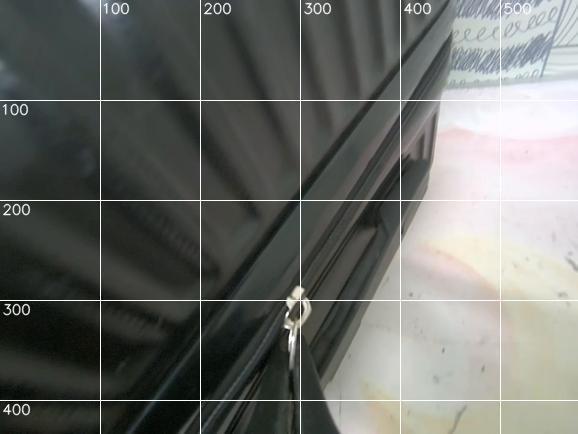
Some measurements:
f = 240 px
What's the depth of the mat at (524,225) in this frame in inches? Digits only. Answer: 7.2
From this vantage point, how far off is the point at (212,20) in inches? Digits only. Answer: 2.1
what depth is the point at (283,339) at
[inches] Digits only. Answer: 3.5
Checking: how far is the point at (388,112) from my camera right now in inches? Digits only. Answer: 4.0
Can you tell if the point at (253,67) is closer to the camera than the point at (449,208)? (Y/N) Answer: Y.
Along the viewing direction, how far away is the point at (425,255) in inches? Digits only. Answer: 7.8
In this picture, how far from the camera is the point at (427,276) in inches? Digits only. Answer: 7.4
